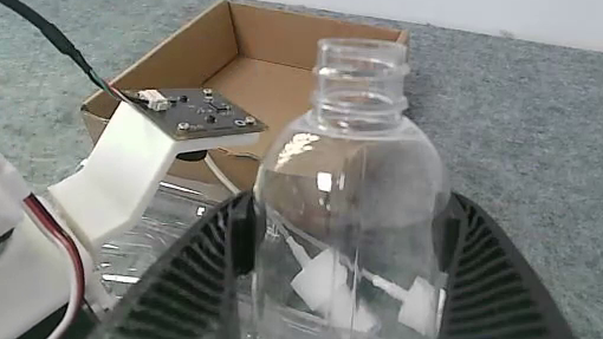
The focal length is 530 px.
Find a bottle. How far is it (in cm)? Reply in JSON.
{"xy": [351, 193], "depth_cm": 11.3}
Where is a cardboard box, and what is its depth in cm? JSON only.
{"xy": [251, 53], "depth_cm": 43.3}
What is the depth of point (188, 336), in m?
0.085
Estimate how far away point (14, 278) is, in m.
0.152
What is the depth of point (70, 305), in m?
0.161
